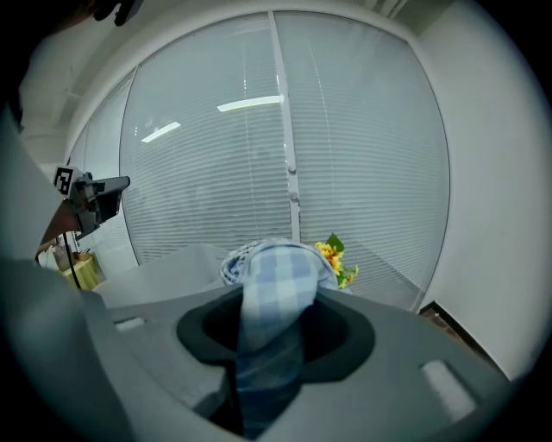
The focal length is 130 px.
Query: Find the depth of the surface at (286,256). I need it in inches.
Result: approx. 4 inches
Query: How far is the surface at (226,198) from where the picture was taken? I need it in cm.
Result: approx. 55 centimetres
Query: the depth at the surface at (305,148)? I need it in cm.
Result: approx. 48 centimetres
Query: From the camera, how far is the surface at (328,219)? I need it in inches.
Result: approx. 21 inches
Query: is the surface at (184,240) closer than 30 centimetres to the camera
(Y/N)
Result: N
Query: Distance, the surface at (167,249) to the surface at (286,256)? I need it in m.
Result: approx. 0.84 metres
